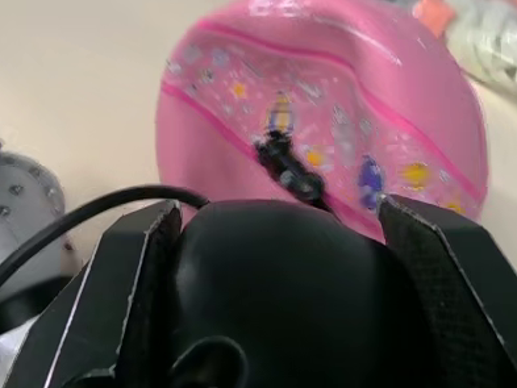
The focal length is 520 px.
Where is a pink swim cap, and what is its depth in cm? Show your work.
Position in the image: (324, 65)
Endpoints: (167, 67), (486, 145)
Span in pixels = sqrt((486 - 167)^2 + (145 - 67)^2) = 328 px
Actual span: about 16.7 cm
Depth = focal length * actual span / span in pixels = 520 * 16.7 / 328 = 26.5 cm
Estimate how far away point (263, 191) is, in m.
0.259
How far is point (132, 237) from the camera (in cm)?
7.5
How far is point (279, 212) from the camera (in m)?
0.083
